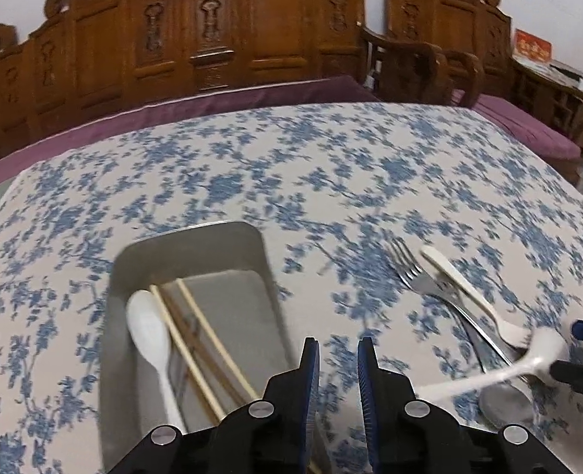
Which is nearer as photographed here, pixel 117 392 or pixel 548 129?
pixel 117 392

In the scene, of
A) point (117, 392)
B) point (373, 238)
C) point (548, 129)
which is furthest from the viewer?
point (548, 129)

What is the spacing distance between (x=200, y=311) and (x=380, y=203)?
229 mm

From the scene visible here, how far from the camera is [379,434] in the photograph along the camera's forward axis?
2.55 inches

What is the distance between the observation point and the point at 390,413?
72 millimetres

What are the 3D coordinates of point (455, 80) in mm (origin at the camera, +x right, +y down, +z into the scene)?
(485, -507, 822)

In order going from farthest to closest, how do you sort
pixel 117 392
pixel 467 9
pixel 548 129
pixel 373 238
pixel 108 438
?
1. pixel 467 9
2. pixel 548 129
3. pixel 373 238
4. pixel 117 392
5. pixel 108 438

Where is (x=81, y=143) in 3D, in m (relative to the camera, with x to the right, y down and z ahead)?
(-0.699, -0.319, 0.859)

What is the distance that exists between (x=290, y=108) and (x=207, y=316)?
1.542 ft

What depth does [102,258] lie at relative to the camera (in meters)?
0.306

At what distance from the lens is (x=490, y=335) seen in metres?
0.221

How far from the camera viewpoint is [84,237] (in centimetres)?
33.4

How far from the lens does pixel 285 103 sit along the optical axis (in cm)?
94.3

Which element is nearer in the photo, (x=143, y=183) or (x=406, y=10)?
(x=143, y=183)

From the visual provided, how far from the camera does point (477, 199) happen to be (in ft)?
1.208

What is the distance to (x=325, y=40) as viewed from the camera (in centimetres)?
108.5

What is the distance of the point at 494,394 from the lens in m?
0.183

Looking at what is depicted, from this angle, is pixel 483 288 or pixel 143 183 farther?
pixel 143 183

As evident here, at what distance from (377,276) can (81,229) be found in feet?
1.165

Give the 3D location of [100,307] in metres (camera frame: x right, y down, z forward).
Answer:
(-0.181, 0.060, 0.259)

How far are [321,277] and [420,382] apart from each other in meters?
0.123

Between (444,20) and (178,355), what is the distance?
61.22 inches

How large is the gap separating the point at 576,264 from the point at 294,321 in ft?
1.139
